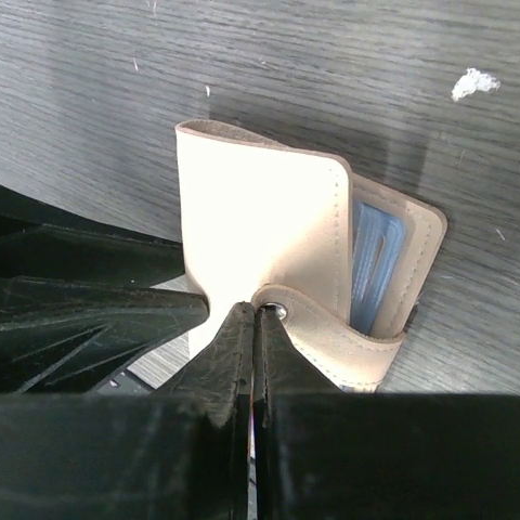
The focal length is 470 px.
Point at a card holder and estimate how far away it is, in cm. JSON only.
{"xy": [267, 192], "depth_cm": 13.7}
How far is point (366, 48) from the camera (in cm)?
11.9
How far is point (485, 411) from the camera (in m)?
0.034
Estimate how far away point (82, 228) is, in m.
0.165
